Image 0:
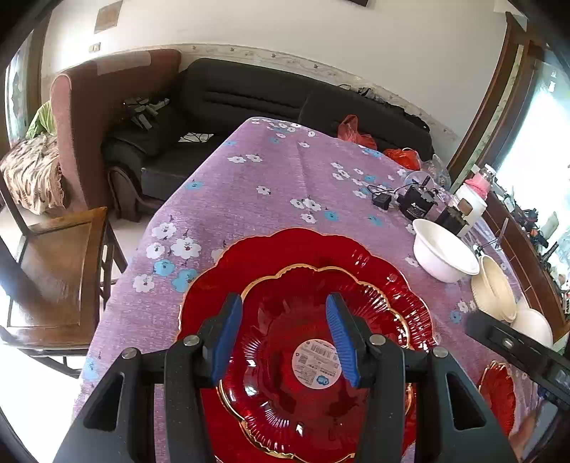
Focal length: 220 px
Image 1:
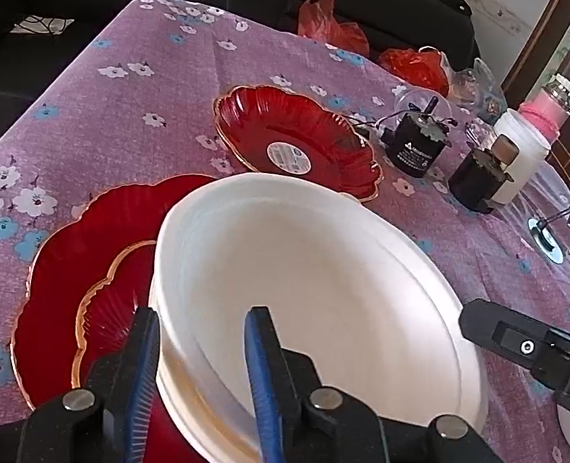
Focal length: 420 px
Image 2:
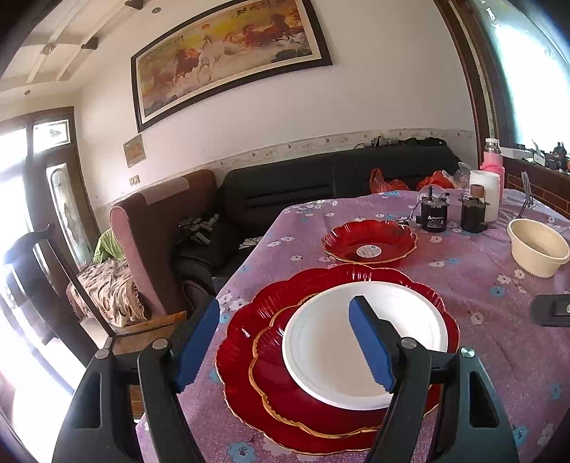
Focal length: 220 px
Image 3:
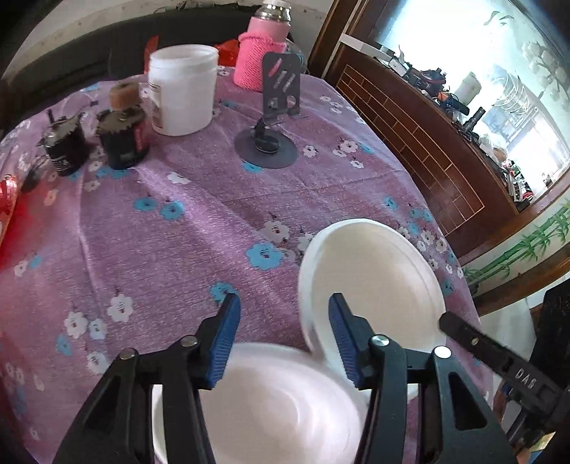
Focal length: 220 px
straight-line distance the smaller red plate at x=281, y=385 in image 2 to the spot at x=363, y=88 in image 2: 181.3cm
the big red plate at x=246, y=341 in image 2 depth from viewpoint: 18.5cm
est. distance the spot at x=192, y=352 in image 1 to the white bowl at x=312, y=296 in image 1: 8.1cm
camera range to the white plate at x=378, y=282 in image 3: 16.8cm
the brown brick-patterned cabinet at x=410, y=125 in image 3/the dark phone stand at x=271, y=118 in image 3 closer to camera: the dark phone stand
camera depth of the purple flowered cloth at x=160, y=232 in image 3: 17.0cm
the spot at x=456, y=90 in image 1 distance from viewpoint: 123.1cm
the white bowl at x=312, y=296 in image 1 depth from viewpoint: 18.0cm
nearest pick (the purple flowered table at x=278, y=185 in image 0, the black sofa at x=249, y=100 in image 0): the purple flowered table
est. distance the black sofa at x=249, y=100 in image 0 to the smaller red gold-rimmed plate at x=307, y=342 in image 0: 134.5cm
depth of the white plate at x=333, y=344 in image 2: 17.2cm
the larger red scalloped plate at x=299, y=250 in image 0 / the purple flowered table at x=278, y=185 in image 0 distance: 15.0cm
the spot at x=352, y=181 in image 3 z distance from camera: 26.8cm
